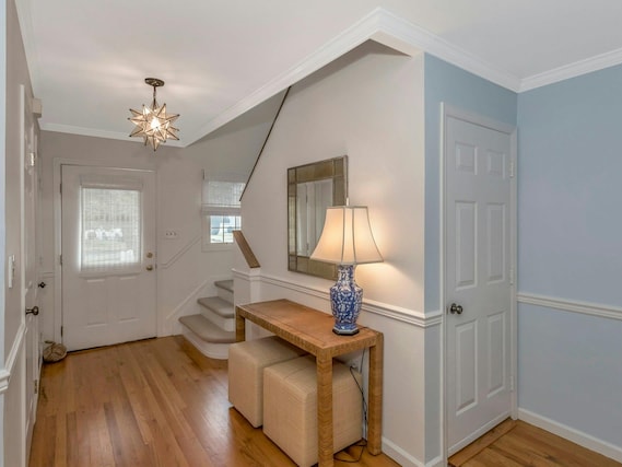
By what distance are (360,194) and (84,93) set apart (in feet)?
7.52

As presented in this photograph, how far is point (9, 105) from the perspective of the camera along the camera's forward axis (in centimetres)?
145

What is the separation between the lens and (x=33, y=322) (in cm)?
264

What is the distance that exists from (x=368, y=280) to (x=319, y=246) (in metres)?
0.38

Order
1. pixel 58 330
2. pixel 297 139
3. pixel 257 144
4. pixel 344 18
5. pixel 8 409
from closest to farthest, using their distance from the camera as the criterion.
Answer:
pixel 8 409 < pixel 344 18 < pixel 297 139 < pixel 58 330 < pixel 257 144

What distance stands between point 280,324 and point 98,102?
240 centimetres

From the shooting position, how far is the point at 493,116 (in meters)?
2.26

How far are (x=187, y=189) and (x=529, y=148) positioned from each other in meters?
3.63

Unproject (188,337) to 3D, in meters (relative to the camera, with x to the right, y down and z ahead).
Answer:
(-1.40, 1.19, 4.22)

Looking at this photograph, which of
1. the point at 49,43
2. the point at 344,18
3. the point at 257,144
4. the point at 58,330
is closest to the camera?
the point at 344,18

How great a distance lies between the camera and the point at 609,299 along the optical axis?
6.66ft

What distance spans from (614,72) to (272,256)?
8.63 ft

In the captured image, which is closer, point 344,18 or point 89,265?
point 344,18

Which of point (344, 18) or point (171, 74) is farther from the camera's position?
point (171, 74)

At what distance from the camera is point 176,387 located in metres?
3.02

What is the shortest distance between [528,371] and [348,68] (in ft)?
7.72

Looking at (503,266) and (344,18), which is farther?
(503,266)

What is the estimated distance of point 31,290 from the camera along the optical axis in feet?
8.24

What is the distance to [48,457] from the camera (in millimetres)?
2168

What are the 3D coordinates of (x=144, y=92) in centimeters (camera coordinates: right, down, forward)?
(-126, -108, 281)

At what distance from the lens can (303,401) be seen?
1.98m

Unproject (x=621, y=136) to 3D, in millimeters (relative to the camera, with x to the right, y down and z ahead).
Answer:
(1745, -547, 1974)

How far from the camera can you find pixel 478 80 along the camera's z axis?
216 cm
